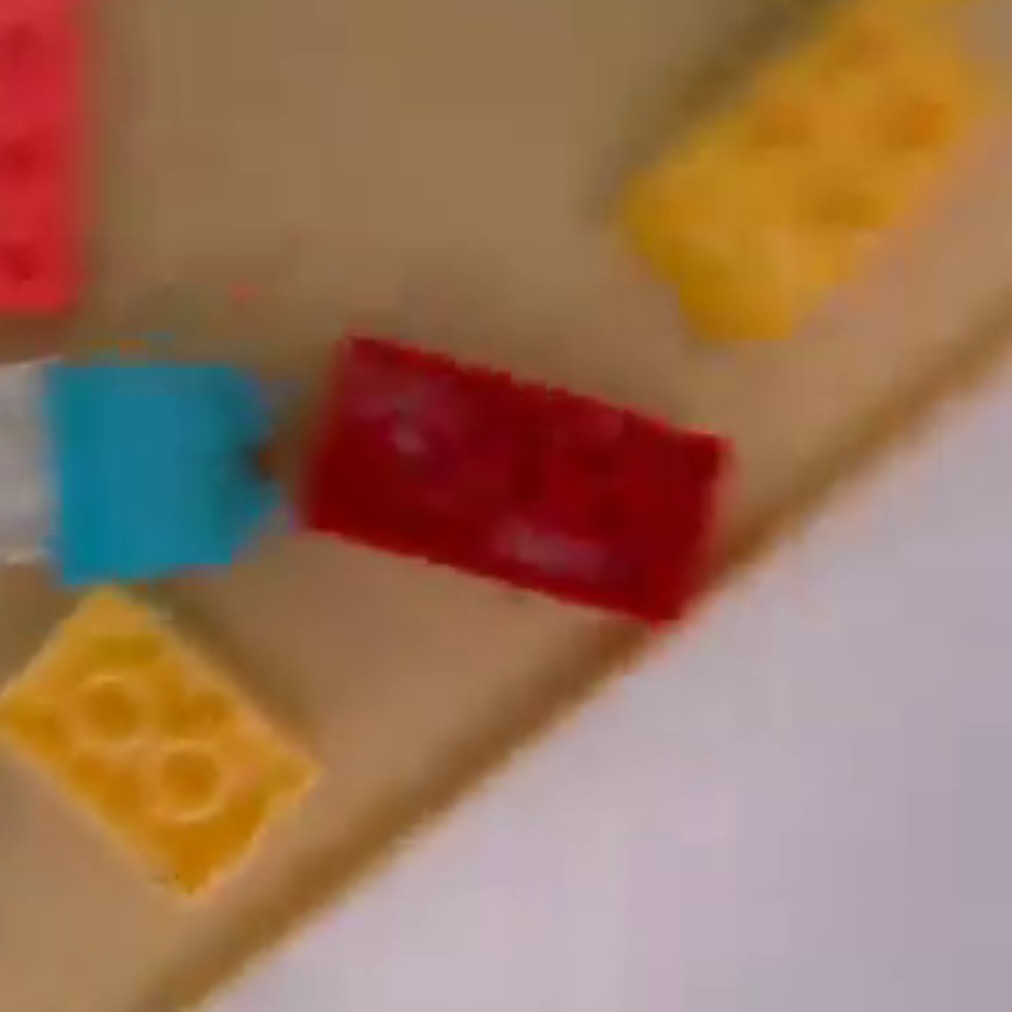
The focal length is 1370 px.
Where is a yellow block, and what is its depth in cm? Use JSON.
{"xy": [120, 716], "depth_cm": 22.8}
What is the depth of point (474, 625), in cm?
24.4
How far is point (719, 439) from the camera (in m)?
0.22
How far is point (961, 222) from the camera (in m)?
0.24
